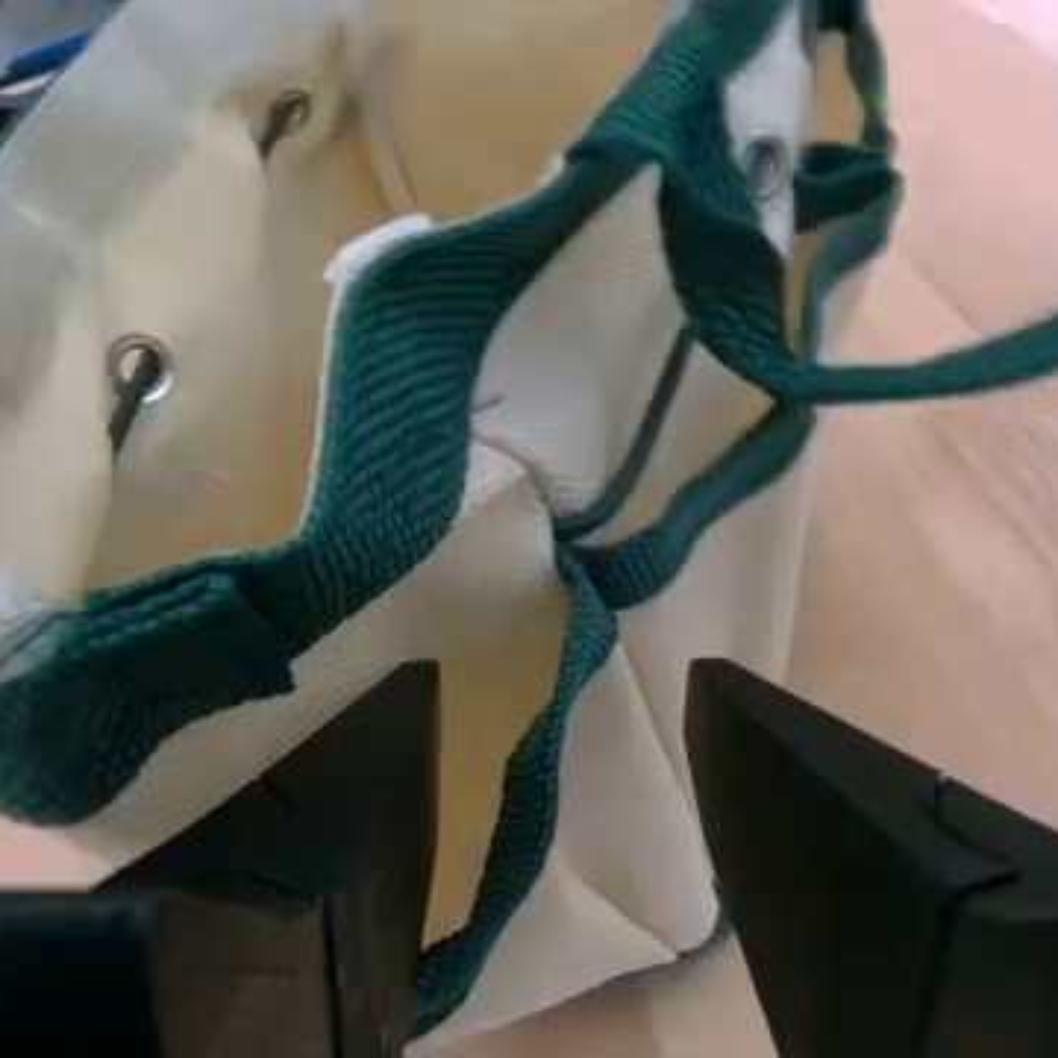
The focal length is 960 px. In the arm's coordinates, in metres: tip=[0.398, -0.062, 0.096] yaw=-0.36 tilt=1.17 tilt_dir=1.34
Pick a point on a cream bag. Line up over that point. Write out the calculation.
Cream bag: pixel (389, 268)
Going straight down, the gripper lands at: (561, 695)
Offset right in the picture ≈ -0.004 m
Offset up in the picture ≈ 0.013 m
Picture right, in the arm's axes = (cos(yaw), sin(yaw)) = (cos(-0.36), sin(-0.36)) = (0.936, -0.352)
Picture up, in the arm's axes = (-sin(yaw), cos(yaw)) = (0.352, 0.936)
Move = offset right · picture right + offset up · picture up = -0.004 · (0.936, -0.352) + 0.013 · (0.352, 0.936) = (0.001, 0.014) m
Goal = tip + move = (0.398, -0.062) + (0.001, 0.014) = (0.399, -0.048) m
Distance to move = √(0.001² + 0.014²) = 0.014 m
Lined up to begin with (within 0.02 m)? 0.014 < 0.02, so yes
